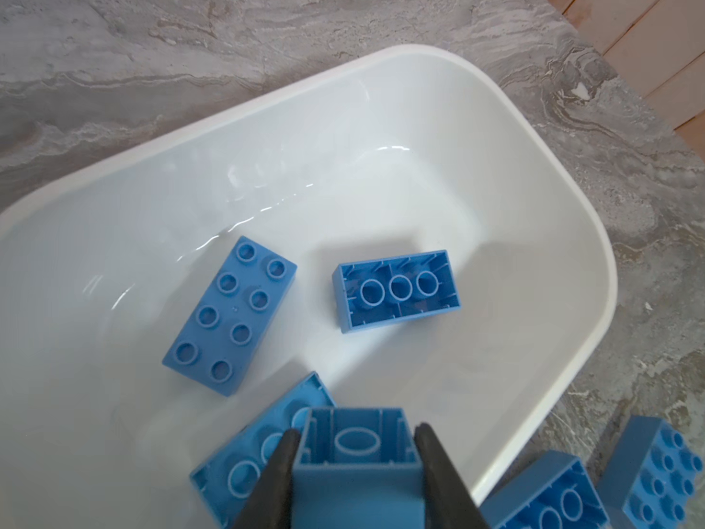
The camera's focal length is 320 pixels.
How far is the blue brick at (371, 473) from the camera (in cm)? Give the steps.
Actual size ≈ 3.1 cm
Endpoints: (292, 473), (423, 473)
Apparent size = 423 - 292 = 131 px
Distance from the camera = focal length · actual size / apparent size = 320 · 3.1 / 131 = 7.6 cm
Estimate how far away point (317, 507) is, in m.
0.075
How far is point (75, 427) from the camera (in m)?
0.114
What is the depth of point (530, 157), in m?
0.176
